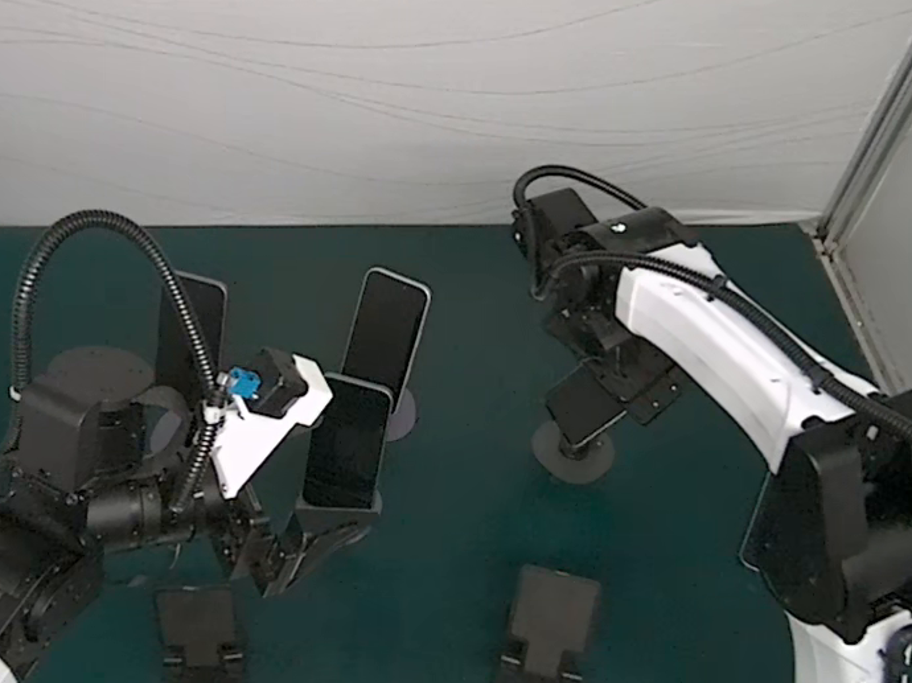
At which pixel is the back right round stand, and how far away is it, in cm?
(584, 463), 103.1 cm
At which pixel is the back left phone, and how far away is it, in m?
(190, 329), 0.551 m
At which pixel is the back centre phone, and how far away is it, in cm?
(391, 313), 97.2 cm
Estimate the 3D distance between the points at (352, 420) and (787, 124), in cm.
68.5
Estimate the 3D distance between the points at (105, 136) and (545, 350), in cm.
58.0
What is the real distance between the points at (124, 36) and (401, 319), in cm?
43.3
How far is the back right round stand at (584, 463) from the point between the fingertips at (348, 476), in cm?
44.5
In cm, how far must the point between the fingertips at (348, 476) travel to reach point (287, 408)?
11.9
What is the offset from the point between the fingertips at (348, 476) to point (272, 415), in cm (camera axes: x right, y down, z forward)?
-4.5, -5.2, -9.8
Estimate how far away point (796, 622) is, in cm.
58.6
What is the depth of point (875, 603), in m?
0.574
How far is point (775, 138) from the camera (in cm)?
118.9
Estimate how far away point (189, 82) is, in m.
1.092
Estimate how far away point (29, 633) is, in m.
0.497
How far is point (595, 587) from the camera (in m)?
0.810
